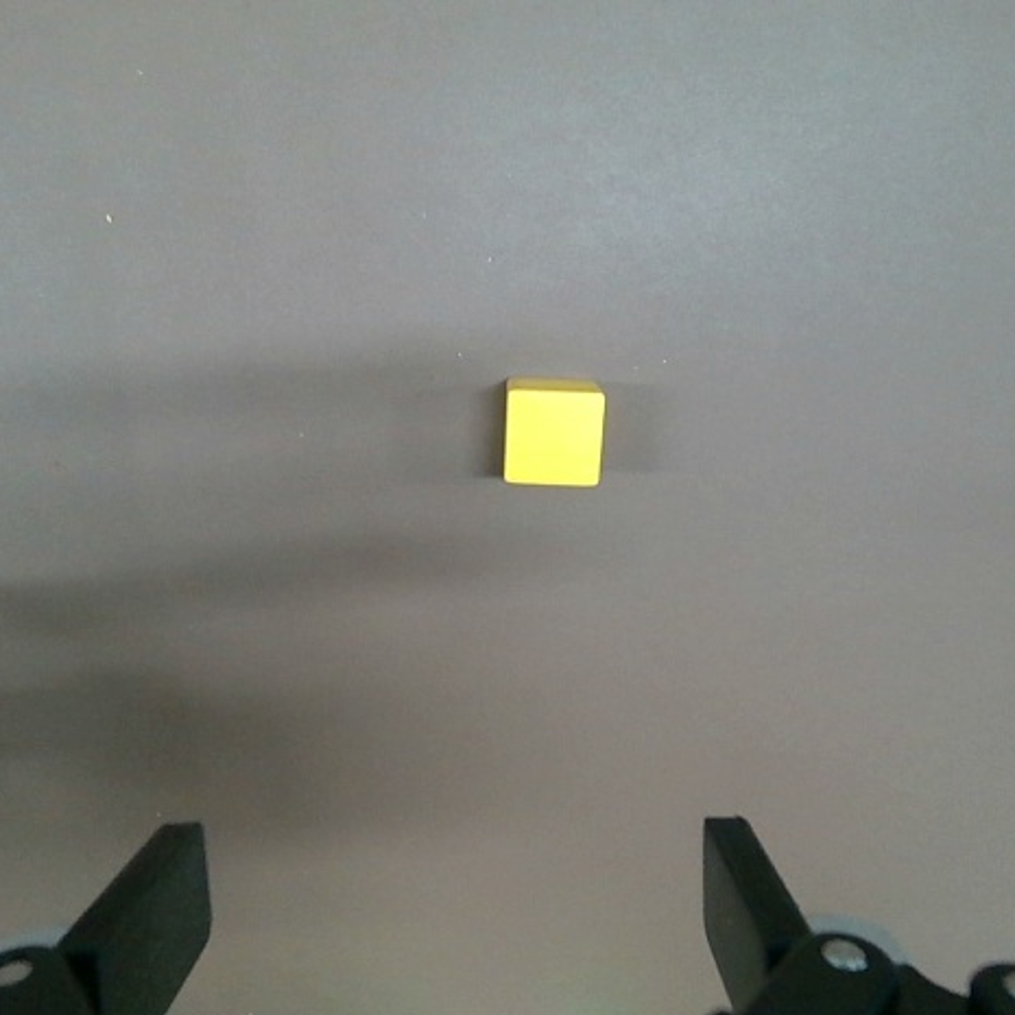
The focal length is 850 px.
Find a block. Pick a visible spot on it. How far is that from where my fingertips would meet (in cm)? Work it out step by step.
Where the fingertips would meet: pixel (456, 834), depth ≈ 16.4 cm
Block: pixel (555, 435), depth ≈ 44.7 cm
Ahead = object depth - fingertip depth = 44.7 - 16.4 = 28.3 cm
Right of the fingertips ≈ 3.4 cm
Down from the fingertips ≈ -10.8 cm
Straight-line distance = √(ahead² + right² + down²) = √(28.3² + 3.4² + (-10.8)²) = 30.5 cm
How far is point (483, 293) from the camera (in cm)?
46.3
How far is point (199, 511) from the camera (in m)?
0.498
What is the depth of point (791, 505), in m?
0.499
